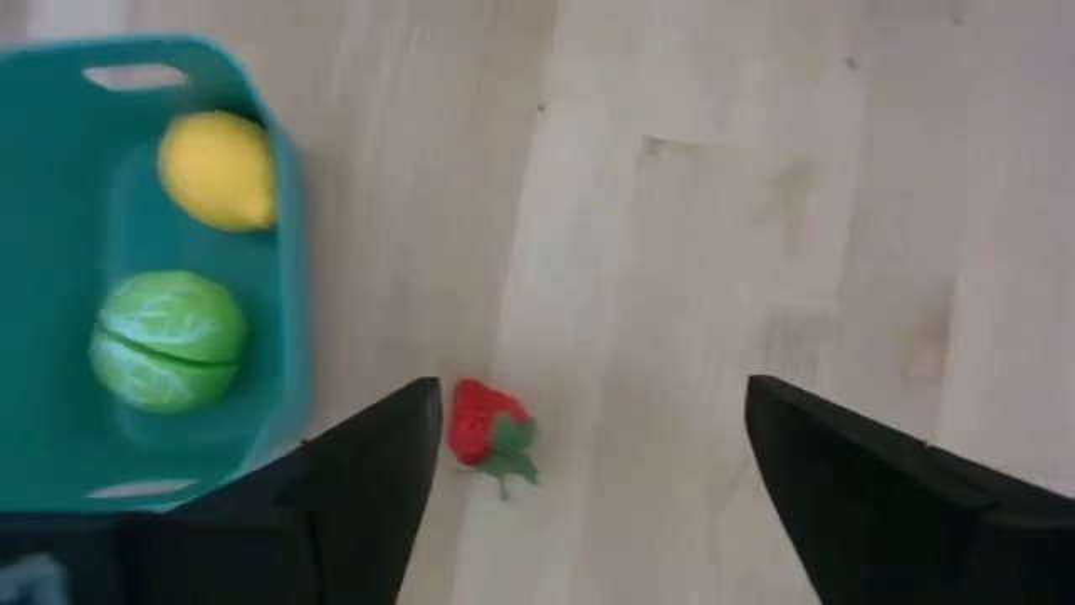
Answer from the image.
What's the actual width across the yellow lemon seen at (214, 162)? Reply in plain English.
Just about 4.1 cm.
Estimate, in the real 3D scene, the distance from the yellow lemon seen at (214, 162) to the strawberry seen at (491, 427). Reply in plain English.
They're about 13.9 cm apart.
